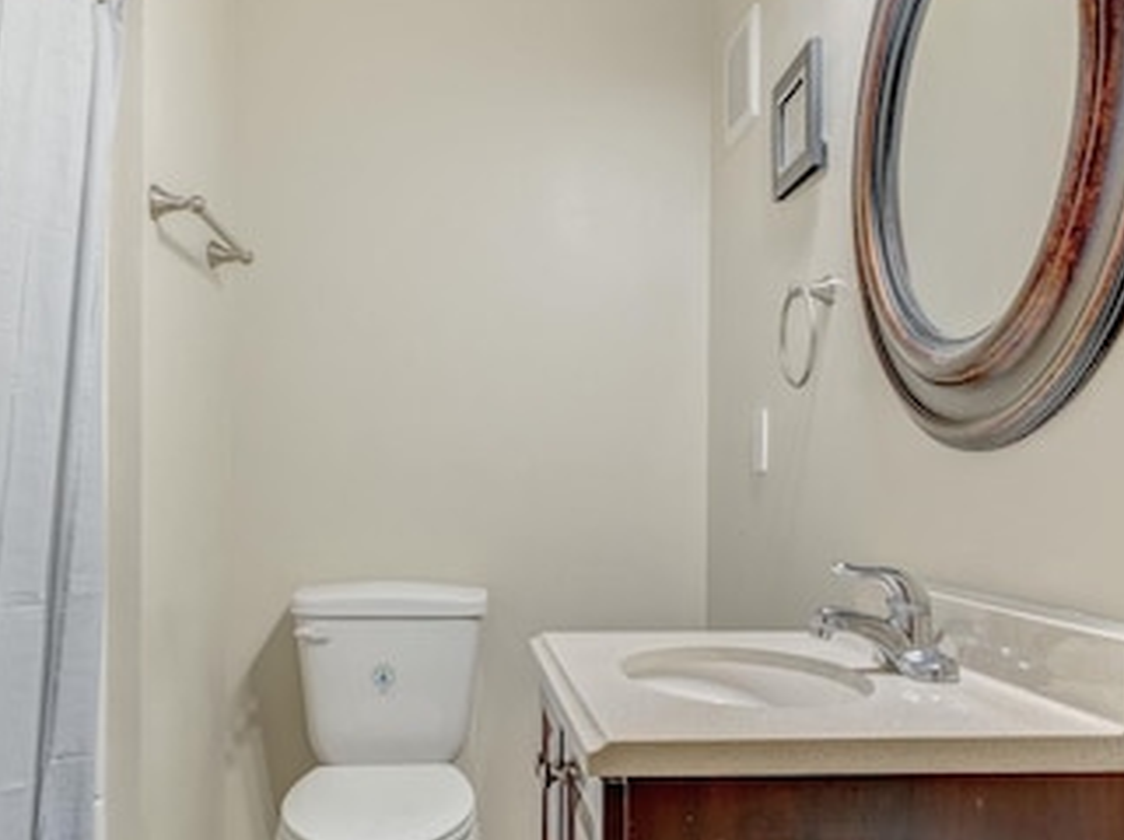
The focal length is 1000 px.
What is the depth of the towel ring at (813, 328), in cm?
171.0
